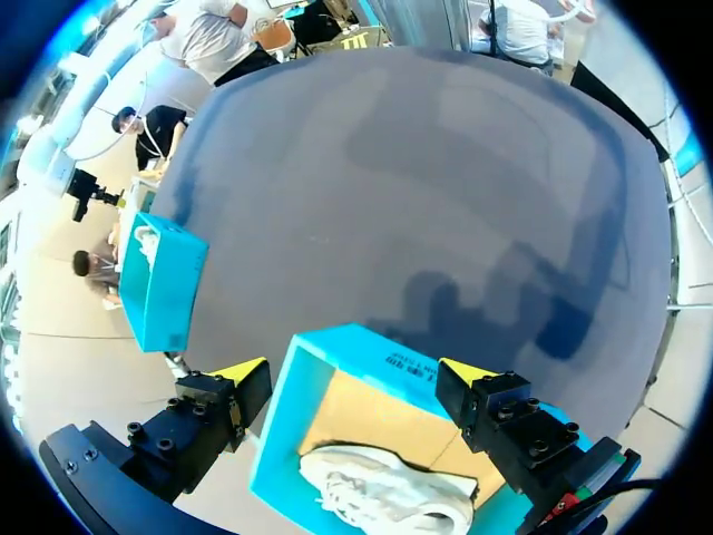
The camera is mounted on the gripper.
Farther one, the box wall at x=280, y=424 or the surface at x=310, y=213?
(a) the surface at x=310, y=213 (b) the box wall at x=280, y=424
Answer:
(a) the surface at x=310, y=213
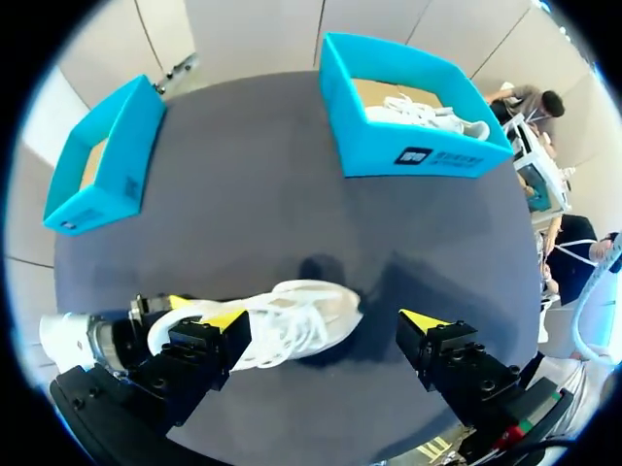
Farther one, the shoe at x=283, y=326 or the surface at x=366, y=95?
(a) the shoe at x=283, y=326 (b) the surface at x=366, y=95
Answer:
(b) the surface at x=366, y=95
